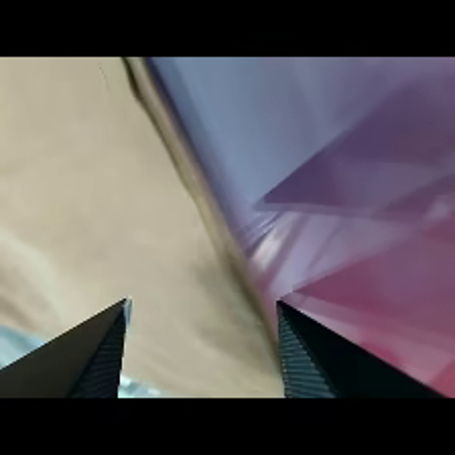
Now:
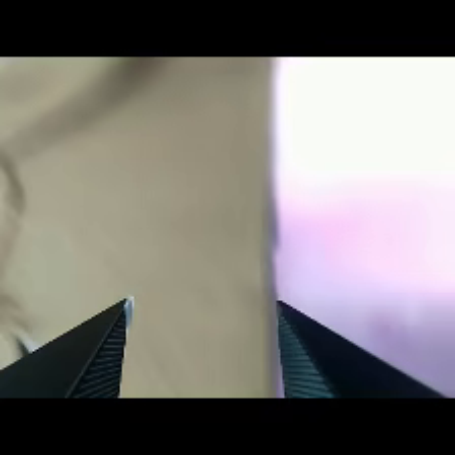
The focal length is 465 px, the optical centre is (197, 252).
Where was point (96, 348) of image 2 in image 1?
on the gripper
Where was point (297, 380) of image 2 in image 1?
on the gripper
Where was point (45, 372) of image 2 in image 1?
on the gripper
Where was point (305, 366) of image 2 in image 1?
on the gripper
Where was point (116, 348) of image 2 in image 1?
on the gripper
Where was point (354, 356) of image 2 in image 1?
on the gripper
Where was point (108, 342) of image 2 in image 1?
on the gripper
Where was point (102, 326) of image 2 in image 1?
on the gripper
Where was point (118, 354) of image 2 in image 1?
on the gripper
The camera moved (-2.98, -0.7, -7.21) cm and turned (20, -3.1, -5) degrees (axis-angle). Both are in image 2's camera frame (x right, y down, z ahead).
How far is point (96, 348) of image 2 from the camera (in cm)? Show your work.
In image 1: it moves with the camera, so can't triangulate
Estimated depth: about 15.3 cm
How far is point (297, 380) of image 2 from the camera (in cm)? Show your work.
In image 1: it moves with the camera, so can't triangulate
Estimated depth: about 16.8 cm
